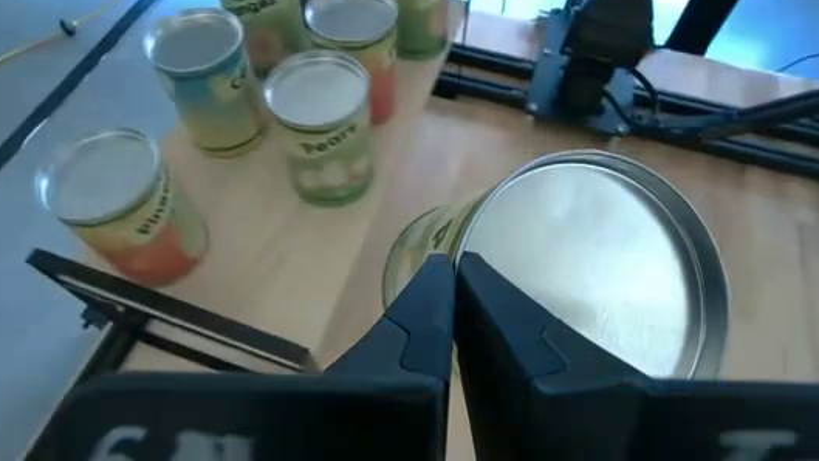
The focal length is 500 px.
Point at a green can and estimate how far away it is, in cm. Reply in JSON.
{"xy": [316, 88], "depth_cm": 33.2}
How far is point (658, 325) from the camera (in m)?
0.119
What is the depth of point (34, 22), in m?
2.018
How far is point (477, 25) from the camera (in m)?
0.721
